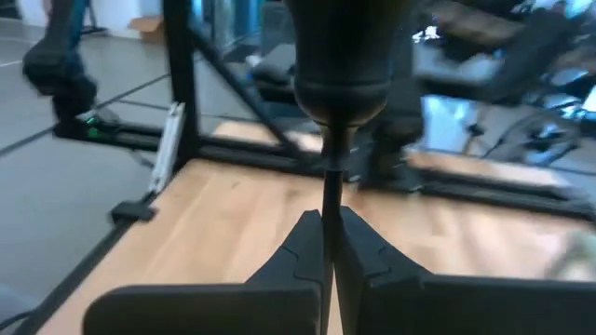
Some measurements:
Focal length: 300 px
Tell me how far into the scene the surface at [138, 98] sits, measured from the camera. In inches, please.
113.0 inches.
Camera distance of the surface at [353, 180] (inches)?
20.7 inches.
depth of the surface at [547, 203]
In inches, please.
20.7 inches.
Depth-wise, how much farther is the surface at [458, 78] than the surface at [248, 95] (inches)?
9.4 inches.
